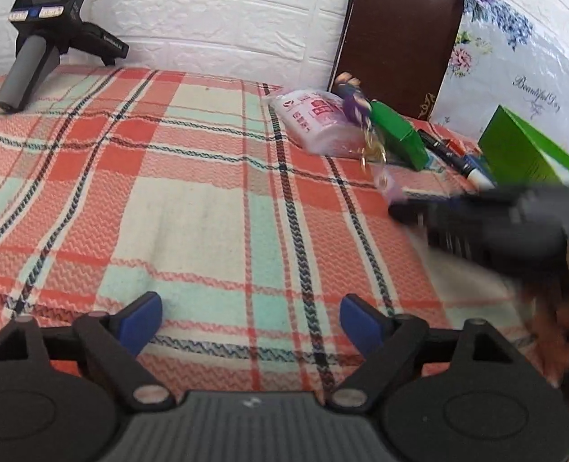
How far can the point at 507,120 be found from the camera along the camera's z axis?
33.7cm

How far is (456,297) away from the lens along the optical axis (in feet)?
0.679

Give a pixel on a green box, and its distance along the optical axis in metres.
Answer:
(529,155), 0.284 metres

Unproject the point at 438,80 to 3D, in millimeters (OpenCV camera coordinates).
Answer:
(247, -230, 450)

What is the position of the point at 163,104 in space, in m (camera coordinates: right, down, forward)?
(-0.121, -0.128, 0.308)

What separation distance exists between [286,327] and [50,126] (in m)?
0.265

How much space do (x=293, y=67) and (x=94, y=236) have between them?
1.277 ft

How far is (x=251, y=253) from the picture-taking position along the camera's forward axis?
0.192 m

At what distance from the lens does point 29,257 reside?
145mm

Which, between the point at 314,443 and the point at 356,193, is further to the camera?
the point at 356,193

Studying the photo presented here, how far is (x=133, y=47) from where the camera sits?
0.394m

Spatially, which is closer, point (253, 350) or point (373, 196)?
point (253, 350)

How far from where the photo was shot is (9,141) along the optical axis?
0.708 feet

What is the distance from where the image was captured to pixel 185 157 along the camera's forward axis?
246 mm

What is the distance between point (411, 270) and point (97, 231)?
200 mm

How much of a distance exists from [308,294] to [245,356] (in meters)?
0.053

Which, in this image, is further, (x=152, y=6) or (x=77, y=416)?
(x=152, y=6)

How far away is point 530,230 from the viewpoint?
0.468 ft
